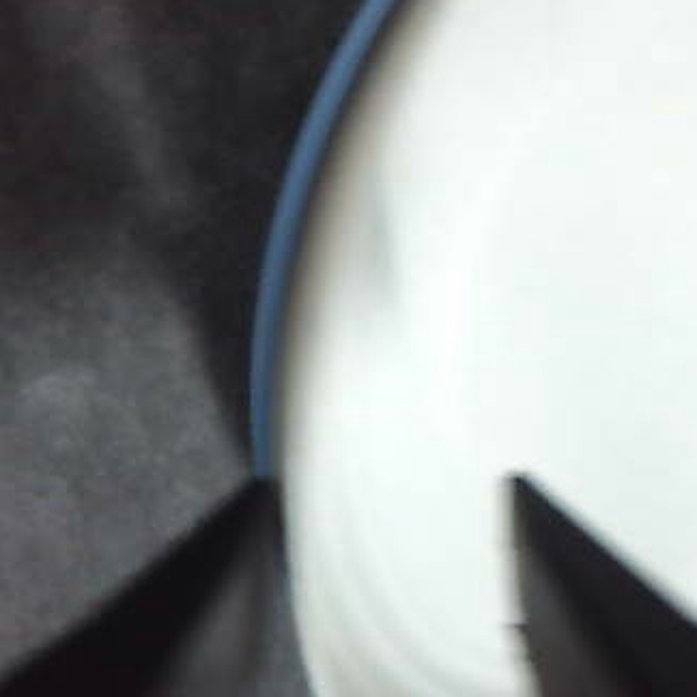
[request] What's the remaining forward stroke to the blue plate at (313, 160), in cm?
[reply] 3.6 centimeters
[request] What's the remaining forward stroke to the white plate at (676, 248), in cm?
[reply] 6.8 centimeters
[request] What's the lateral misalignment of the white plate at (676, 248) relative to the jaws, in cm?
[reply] 5.2 centimeters to the right
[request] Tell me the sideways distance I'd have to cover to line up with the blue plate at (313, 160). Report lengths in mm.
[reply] 13 millimeters to the left
